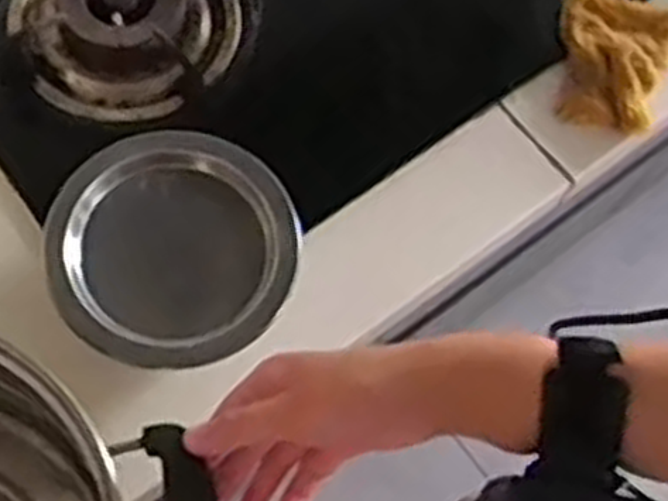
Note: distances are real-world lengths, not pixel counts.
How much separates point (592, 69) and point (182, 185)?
33.3cm

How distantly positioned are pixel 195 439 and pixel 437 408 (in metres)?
0.122

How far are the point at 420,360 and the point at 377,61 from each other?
0.424m

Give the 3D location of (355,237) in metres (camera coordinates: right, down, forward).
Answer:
(0.016, -0.011, 0.816)

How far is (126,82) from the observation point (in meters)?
0.786

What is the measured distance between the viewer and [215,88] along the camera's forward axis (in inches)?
30.20

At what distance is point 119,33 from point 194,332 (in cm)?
24.7

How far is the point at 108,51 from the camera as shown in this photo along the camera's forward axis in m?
0.784

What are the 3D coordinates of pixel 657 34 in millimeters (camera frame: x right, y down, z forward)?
(251, -169, 822)

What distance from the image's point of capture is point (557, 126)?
2.690 feet

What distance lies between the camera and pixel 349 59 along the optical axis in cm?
87.4

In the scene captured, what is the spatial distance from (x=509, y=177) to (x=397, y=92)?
4.93 inches

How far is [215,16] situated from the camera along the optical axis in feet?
2.725

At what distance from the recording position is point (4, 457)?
692 millimetres

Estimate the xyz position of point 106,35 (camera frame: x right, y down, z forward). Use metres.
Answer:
(-0.175, -0.165, 0.784)

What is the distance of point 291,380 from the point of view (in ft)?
1.686

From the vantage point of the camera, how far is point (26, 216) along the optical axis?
2.509ft
